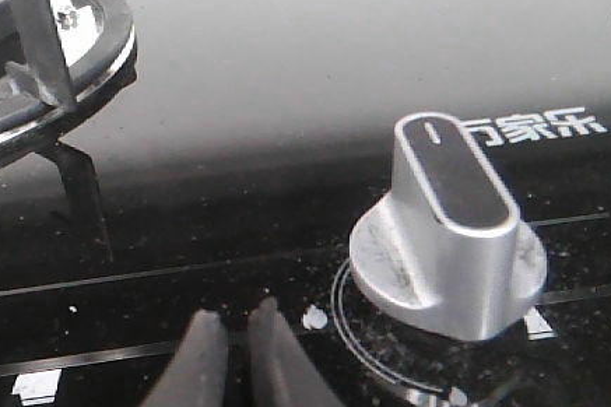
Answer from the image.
| width across the silver knob seen at (449, 260) | 1.6 inches |
